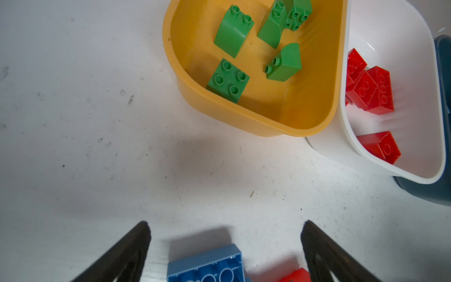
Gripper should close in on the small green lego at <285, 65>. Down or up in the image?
up
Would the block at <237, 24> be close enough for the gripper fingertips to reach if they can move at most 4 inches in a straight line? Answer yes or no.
no
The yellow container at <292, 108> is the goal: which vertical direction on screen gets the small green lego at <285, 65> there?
down
